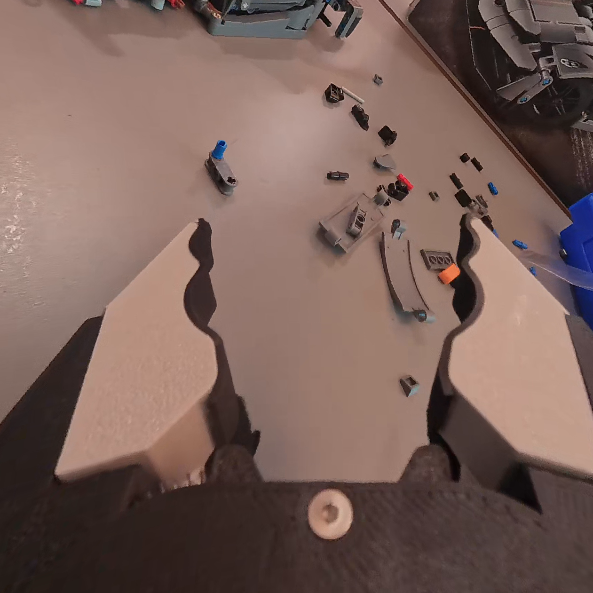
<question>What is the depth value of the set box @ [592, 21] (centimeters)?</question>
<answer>36.7 cm</answer>
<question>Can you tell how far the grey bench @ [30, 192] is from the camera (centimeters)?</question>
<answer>15.1 cm</answer>
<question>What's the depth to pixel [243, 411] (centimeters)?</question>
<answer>15.4 cm</answer>
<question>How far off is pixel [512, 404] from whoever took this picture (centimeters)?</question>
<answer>6.7 cm</answer>
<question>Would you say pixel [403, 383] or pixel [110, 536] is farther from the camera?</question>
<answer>pixel [403, 383]</answer>
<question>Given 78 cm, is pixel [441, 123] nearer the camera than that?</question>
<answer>yes</answer>
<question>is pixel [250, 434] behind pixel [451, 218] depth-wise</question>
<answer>no</answer>
